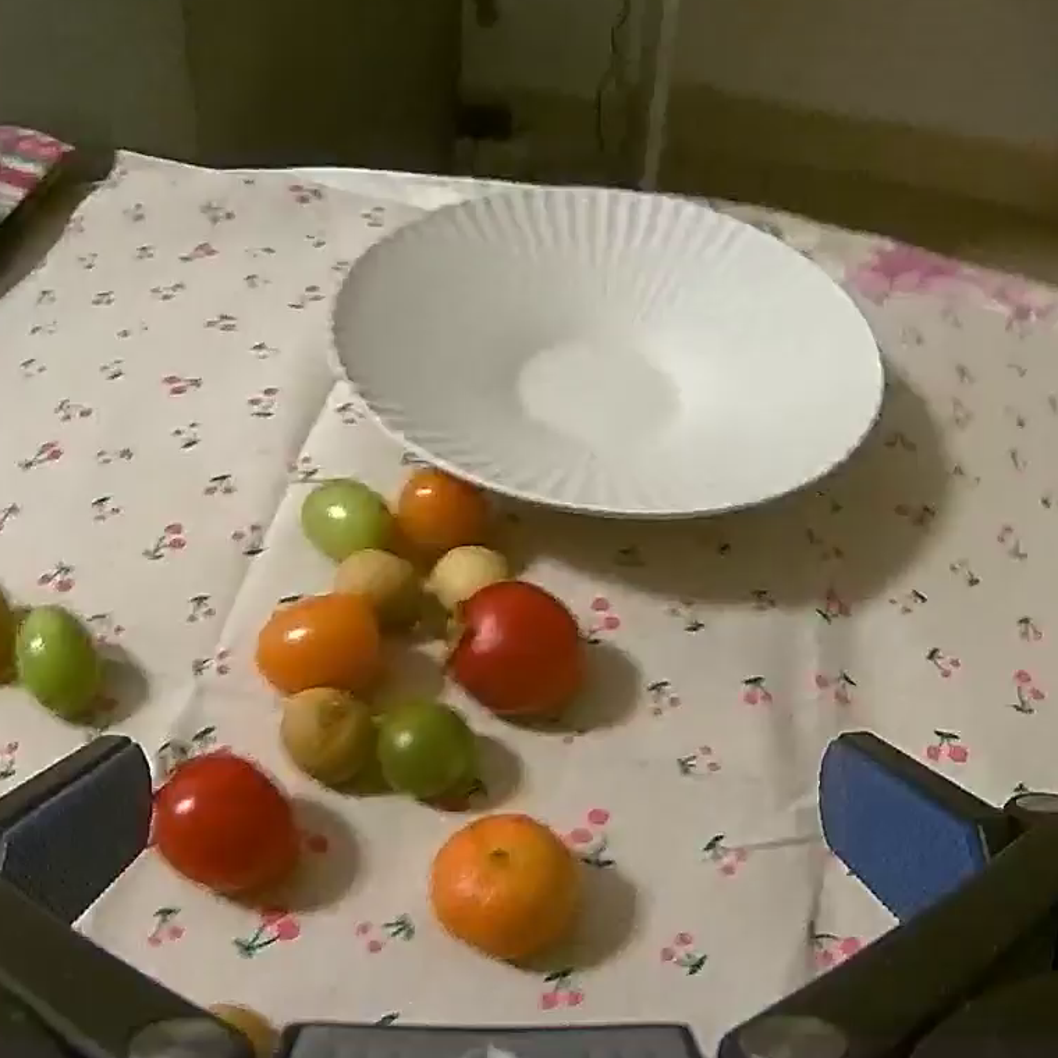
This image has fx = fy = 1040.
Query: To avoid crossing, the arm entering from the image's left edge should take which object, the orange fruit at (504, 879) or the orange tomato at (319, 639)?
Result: the orange tomato
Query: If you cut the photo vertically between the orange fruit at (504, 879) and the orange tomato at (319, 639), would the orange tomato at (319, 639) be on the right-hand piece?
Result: no
